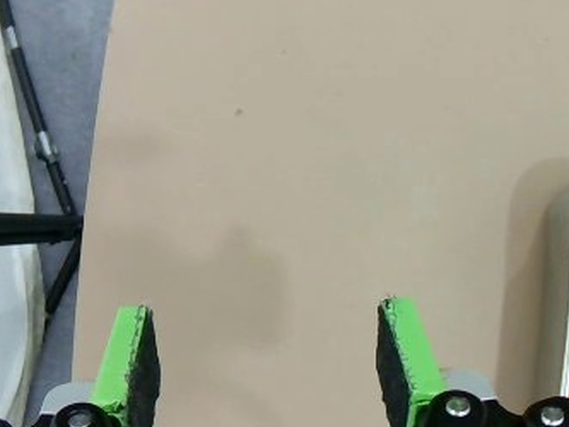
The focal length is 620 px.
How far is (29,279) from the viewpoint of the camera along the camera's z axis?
112.1cm

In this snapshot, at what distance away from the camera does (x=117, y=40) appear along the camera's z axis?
326 mm

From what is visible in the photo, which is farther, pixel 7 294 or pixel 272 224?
pixel 7 294

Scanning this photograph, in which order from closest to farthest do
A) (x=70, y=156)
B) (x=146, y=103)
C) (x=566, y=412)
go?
(x=566, y=412) → (x=146, y=103) → (x=70, y=156)

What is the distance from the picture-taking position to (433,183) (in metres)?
0.326

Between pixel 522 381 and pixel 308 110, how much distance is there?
19.4 cm

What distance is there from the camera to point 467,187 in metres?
0.326

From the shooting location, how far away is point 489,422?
0.103 meters

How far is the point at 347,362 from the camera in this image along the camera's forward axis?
0.325 m

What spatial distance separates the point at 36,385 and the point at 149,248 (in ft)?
3.191

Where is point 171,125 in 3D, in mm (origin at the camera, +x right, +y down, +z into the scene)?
(-60, -46, 324)

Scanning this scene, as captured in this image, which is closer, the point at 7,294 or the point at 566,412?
the point at 566,412

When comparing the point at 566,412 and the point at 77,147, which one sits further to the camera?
the point at 77,147

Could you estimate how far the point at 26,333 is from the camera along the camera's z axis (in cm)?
107.2

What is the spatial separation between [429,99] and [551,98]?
0.240 feet

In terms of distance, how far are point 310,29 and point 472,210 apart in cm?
13.2

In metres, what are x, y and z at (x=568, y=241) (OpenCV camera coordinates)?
(0.142, 0.016, 0.290)

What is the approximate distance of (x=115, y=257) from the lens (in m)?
0.325

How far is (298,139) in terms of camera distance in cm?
32.5

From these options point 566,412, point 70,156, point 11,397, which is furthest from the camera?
point 70,156

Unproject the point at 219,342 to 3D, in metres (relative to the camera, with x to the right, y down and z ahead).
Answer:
(-0.034, 0.069, 0.325)

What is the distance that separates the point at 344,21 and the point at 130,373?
0.839 ft

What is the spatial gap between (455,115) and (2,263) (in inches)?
36.69
